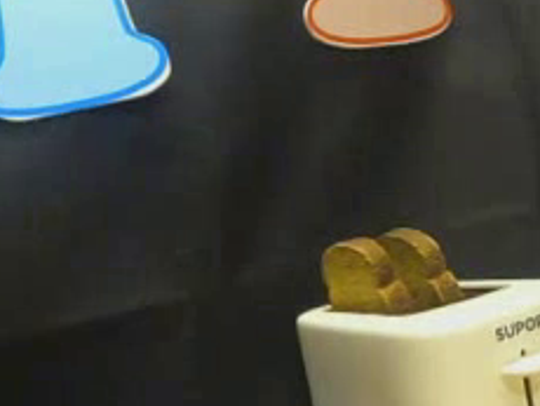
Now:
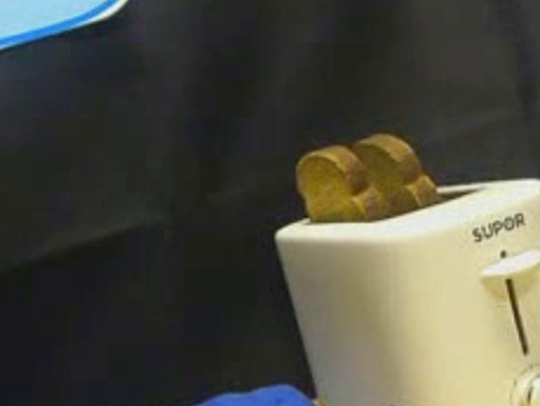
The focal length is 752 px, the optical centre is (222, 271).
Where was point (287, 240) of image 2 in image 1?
[309, 326]
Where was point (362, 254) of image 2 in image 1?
[383, 346]
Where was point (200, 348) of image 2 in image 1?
out of view
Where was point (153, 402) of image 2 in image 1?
out of view
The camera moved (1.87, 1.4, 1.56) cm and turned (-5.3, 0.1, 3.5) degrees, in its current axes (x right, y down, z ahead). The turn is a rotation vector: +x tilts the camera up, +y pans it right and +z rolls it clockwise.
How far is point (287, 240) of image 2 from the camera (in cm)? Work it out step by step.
In image 1: (309, 326)
Lens distortion: too large to triangulate
Depth by eye ~ 57.6 cm
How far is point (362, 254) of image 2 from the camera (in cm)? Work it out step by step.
In image 1: (383, 346)
Lens distortion: too large to triangulate
Depth by eye ~ 42.9 cm
